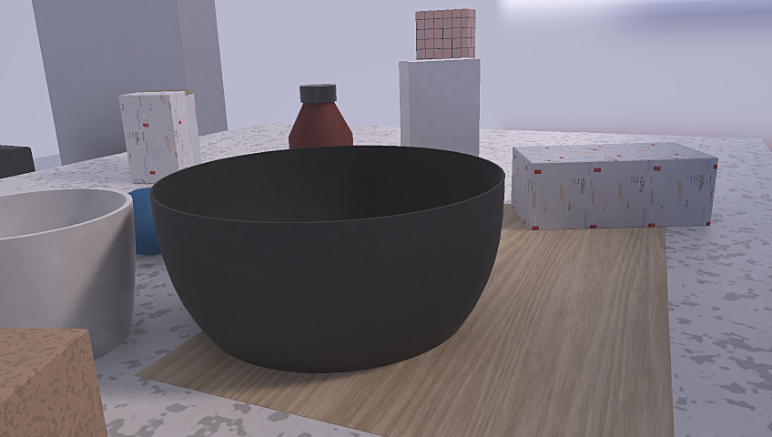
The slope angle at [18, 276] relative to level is 85°.
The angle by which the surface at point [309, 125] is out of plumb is 28°.
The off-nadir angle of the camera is 74°.
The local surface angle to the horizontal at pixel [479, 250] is 84°.
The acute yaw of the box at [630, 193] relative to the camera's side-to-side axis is 1°.
